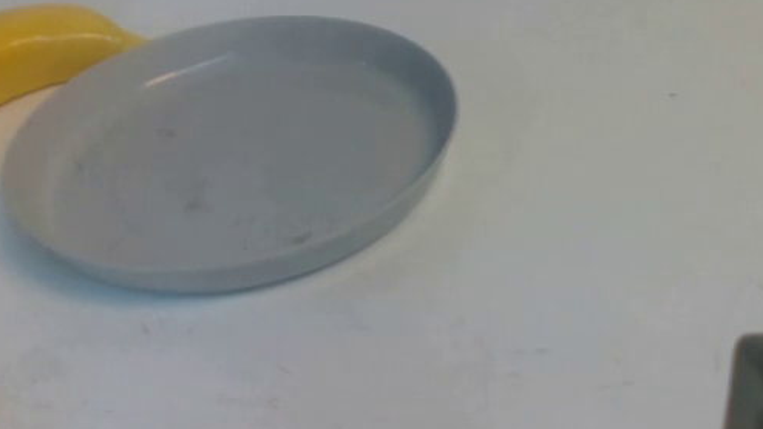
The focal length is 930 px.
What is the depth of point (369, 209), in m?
0.382
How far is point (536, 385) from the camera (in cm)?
30.9
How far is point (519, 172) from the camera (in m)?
0.402
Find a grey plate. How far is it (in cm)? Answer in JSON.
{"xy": [235, 155], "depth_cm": 42.0}
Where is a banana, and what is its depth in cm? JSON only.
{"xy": [14, 51], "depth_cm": 46.1}
